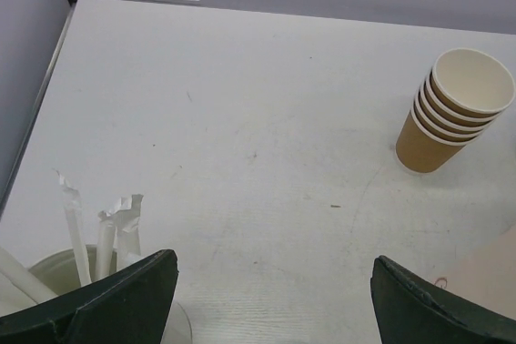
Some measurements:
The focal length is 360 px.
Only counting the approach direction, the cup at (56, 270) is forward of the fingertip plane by 1.9 in.
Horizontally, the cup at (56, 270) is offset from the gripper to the left.
